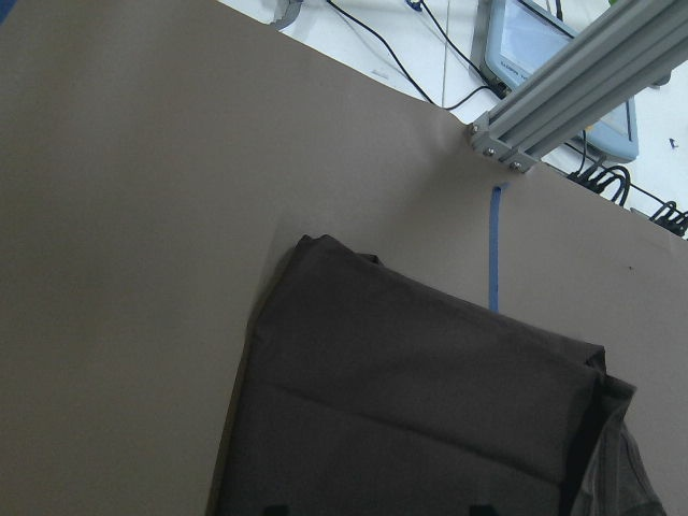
**Question:** At what distance from the camera does the point at (184, 231) appear?
1. 0.18 m
2. 0.32 m
**Answer:** 2.

**Question:** I'd like the distance from the camera to the point at (620, 160).
1. 0.38 m
2. 0.19 m
3. 0.77 m
**Answer:** 3.

**Question:** Between the point at (28, 221) and the point at (505, 92), what's the distance?
1. 0.29 m
2. 0.63 m
**Answer:** 2.

**Question:** depth of the point at (505, 92) relative to the point at (28, 221), how much more
1. 0.22 m
2. 0.11 m
3. 0.43 m
4. 0.86 m
**Answer:** 3.

**Question:** what is distance of the point at (370, 99) to the camera
1. 0.21 m
2. 0.44 m
3. 0.90 m
**Answer:** 2.

